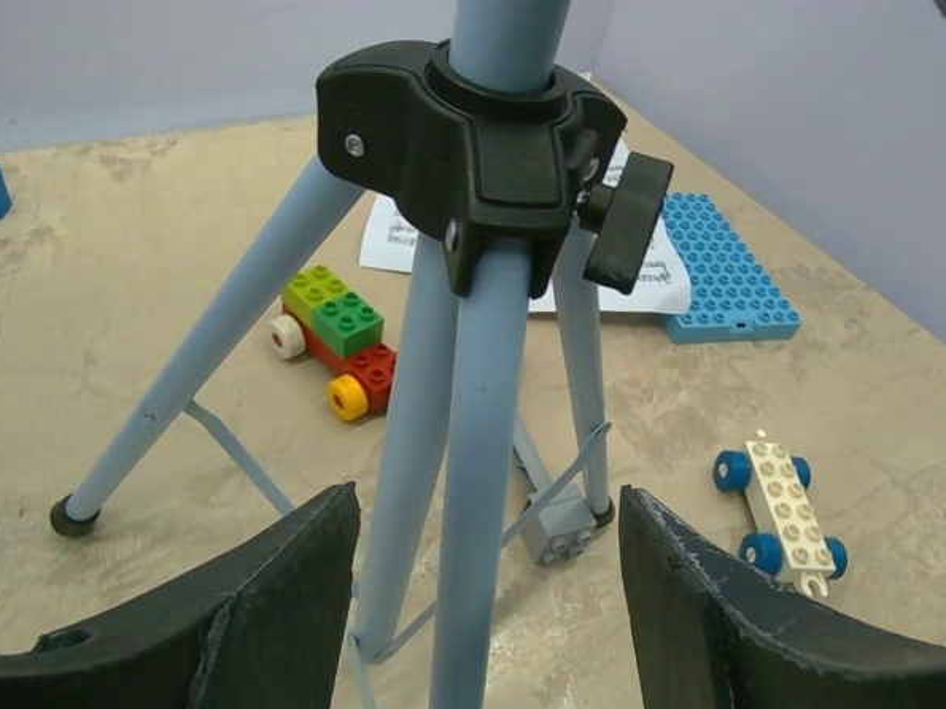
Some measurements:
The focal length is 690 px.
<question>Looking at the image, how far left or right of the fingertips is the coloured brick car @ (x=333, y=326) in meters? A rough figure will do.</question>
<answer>Left: 0.11 metres</answer>
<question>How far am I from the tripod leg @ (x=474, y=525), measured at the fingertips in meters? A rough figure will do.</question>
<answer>~0.01 metres</answer>
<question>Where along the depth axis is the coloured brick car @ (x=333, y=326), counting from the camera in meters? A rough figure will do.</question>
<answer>~0.42 metres</answer>
